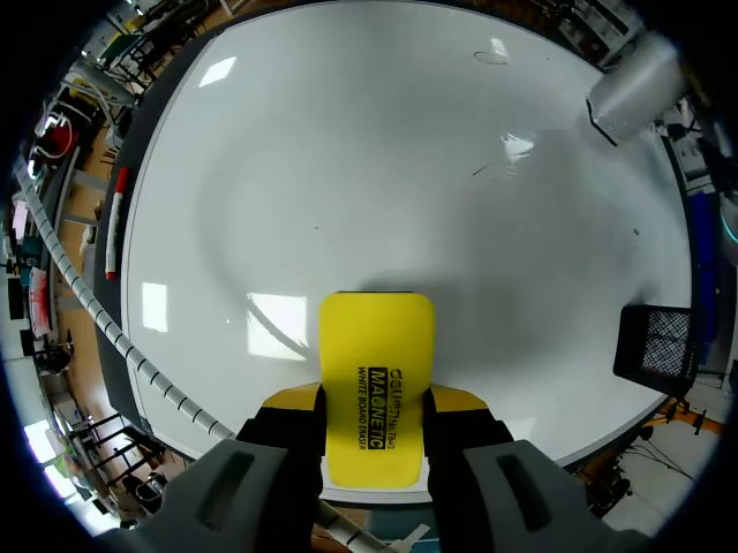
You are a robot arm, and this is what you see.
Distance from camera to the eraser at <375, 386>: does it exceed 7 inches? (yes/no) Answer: No.
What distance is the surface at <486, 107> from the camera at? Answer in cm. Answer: 15.0 centimeters.
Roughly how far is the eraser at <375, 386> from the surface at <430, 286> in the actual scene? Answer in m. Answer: 0.077 meters.
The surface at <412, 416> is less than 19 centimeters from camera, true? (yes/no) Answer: Yes.
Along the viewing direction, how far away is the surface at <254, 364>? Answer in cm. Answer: 14.9 centimeters.
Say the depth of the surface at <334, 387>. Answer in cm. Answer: 9.3 centimeters.
